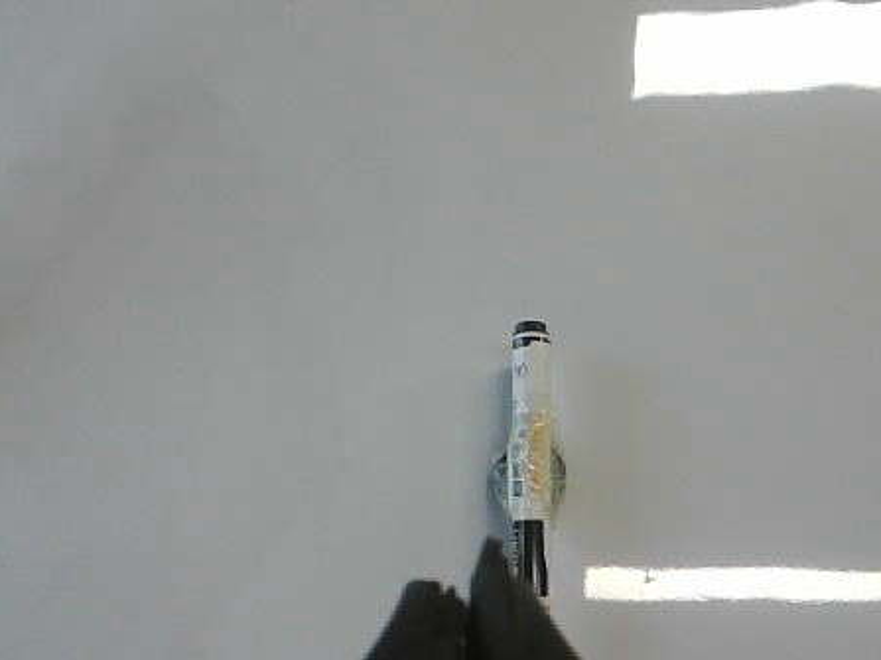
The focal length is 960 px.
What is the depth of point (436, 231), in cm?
41.9
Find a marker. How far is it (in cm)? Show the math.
Position in the image: (535, 463)
Opposite edges: (506, 461), (562, 463)
Size in pixels = √((562 - 506)² + (463 - 461)²) = 56 px
True size ≈ 2.3 cm
Depth = focal length · true size / size in pixels = 960 · 2.3 / 56 = 39.4 cm
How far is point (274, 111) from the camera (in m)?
0.438
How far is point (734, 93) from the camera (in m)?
0.427
